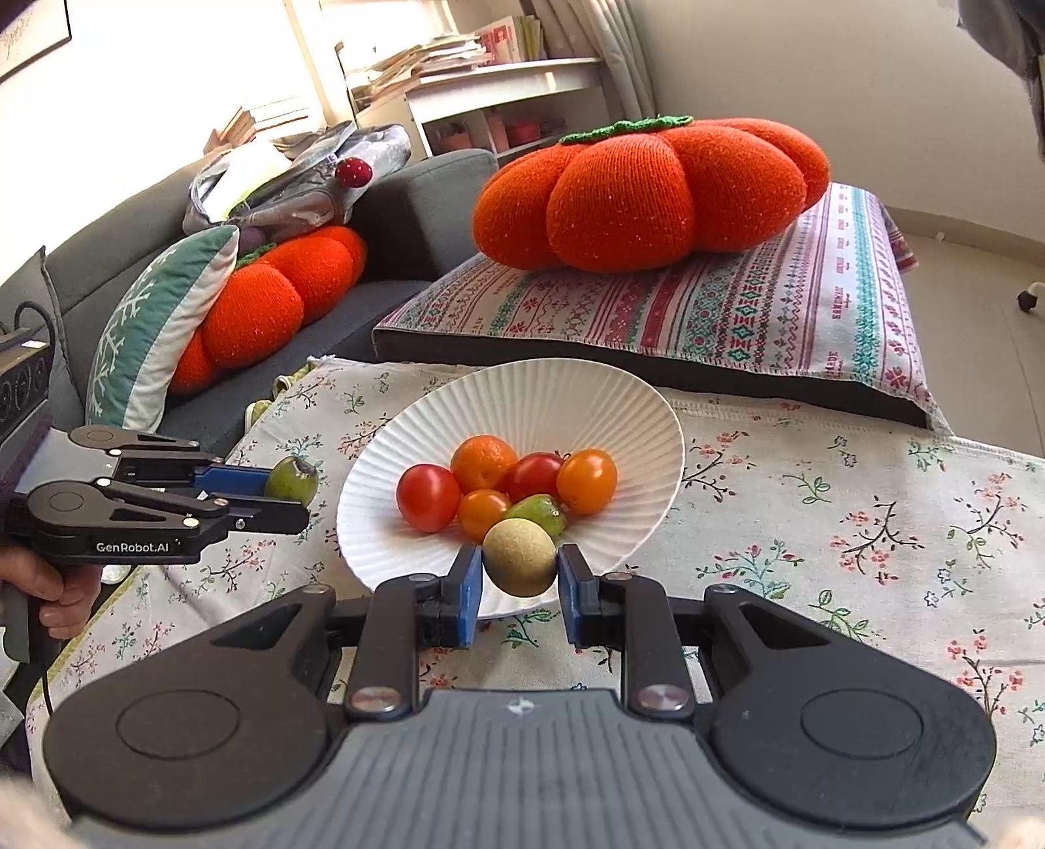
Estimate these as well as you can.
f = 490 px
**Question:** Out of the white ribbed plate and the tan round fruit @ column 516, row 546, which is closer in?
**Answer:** the tan round fruit

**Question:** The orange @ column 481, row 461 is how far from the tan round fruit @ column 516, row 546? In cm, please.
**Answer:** 15.6 cm

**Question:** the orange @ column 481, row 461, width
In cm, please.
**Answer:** 3.3 cm

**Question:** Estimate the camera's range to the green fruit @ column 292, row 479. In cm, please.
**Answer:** 23.3 cm

